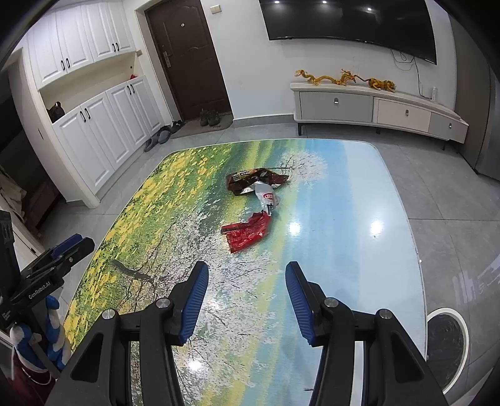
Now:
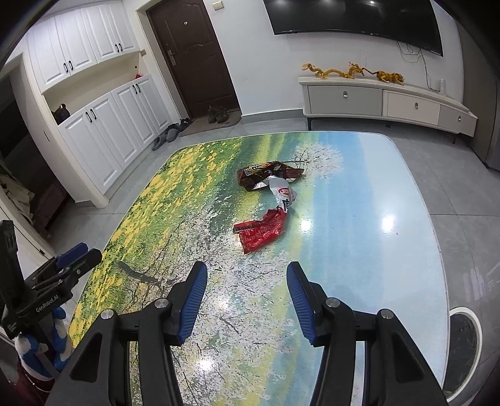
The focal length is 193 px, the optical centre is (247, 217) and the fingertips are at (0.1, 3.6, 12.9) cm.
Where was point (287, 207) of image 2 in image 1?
[270, 211]
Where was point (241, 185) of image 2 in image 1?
[229, 189]
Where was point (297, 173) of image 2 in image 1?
[282, 179]
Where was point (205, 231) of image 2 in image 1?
[195, 232]
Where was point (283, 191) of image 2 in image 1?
[267, 196]
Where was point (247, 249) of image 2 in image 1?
[234, 249]
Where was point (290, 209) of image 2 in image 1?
[274, 212]
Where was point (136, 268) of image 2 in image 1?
[130, 266]
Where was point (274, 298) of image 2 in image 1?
[258, 293]
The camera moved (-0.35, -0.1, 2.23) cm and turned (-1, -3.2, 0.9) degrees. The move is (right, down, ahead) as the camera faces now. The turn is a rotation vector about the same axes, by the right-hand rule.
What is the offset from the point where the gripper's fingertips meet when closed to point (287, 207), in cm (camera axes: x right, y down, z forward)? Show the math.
Match in image 1: (270, 211)
Lens distortion: small
With the camera's turn undone = (270, 211) rotated by (1, 3.2, -0.9) degrees = (281, 207)
Disparity in x = 281 - 287 = -6 px, too small to triangulate
Estimated depth ~ 25.1 cm
Right of the camera = (x - centre x) * depth / focal length = (287 - 247) * 25.1 / 193 = 5.2 cm
Down from the camera = (y - centre y) * depth / focal length = (207 - 217) * 25.1 / 193 = -1.3 cm
From the fingertips = (right, down, depth) - fingertips = (5.2, -1.3, 25.1) - (0.1, 3.6, 12.9) = (5.1, -4.9, 12.2) cm
Is that point where the fingertips would close? no
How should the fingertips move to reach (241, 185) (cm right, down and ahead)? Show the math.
Match in image 1: (229, 189)
Lens distortion: small
With the camera's turn undone = (229, 189) rotated by (1, 3.2, -0.9) degrees = (239, 186)
Disparity in x = 239 - 241 = -2 px, too small to triangulate
Estimated depth ~ 31.1 cm
Right of the camera ~ -0.9 cm
Down from the camera ~ -5.3 cm
From the fingertips = (right, down, depth) - fingertips = (-0.9, -5.3, 31.1) - (0.1, 3.6, 12.9) = (-1.0, -8.9, 18.2) cm
Is that point where the fingertips would close? no
